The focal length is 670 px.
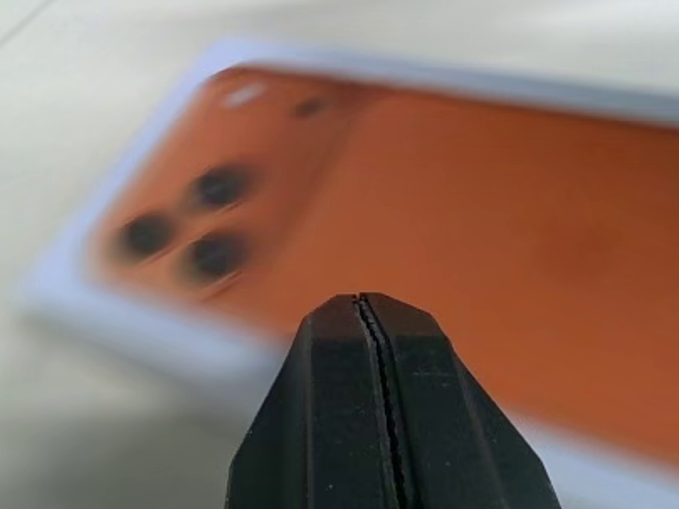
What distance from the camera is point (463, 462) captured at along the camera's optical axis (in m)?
0.062

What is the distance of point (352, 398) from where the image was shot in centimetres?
6.7

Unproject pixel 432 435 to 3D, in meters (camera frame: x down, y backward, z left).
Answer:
(0.017, -0.064, -0.009)

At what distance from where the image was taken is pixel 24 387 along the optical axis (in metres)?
0.156

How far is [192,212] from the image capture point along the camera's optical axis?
0.155m

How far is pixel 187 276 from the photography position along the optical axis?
141mm

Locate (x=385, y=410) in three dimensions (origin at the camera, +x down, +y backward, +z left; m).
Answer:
(0.016, -0.068, -0.005)

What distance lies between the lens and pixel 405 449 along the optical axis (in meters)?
0.063

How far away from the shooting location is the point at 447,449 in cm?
6.3

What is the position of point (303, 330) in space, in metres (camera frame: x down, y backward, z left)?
(0.009, -0.080, 0.004)

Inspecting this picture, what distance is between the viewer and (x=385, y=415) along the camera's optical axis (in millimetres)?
67

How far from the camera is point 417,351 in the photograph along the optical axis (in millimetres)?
74
